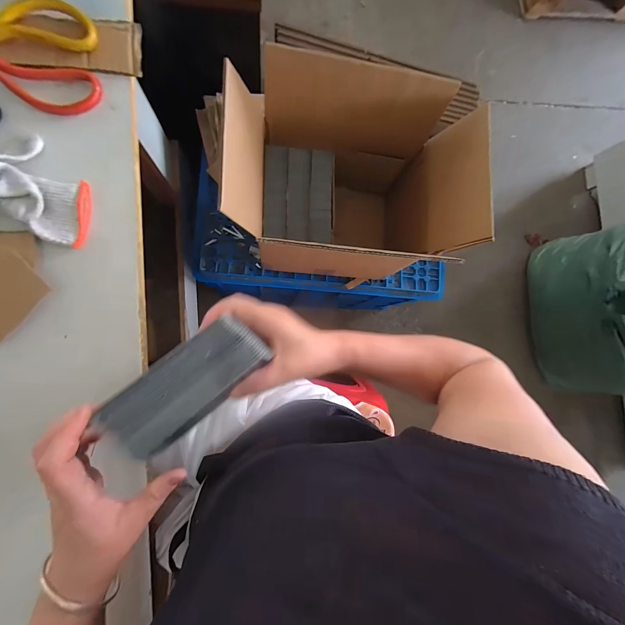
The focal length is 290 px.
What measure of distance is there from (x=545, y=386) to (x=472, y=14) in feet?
5.215

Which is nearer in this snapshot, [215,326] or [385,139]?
[215,326]

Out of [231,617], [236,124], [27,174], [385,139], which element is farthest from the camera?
[385,139]

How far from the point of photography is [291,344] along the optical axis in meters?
0.263

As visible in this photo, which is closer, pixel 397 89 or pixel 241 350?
pixel 241 350

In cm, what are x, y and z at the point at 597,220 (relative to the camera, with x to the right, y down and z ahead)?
(123.0, -39.5, 124.3)

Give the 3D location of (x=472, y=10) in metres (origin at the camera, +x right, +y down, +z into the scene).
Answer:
(0.660, -1.248, 1.192)

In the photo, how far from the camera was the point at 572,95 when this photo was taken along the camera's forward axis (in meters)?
1.287

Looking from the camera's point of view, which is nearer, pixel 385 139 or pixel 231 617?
pixel 231 617

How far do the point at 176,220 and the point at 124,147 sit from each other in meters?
0.453

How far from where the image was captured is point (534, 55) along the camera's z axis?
4.333 feet

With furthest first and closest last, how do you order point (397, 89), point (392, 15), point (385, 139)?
point (392, 15), point (385, 139), point (397, 89)

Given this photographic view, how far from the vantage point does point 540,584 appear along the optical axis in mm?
121

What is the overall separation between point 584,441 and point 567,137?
133.3cm

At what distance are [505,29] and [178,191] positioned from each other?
158.9cm

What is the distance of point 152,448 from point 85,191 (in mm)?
280

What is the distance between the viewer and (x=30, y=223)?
0.944 ft

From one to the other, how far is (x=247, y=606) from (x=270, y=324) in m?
0.227

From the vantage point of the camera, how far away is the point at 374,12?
1227 mm

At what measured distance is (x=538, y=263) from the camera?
116.8 centimetres

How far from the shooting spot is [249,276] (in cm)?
72.0

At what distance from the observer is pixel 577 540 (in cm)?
13.1

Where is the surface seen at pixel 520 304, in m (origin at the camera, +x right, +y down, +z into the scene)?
(0.910, -0.033, 1.263)
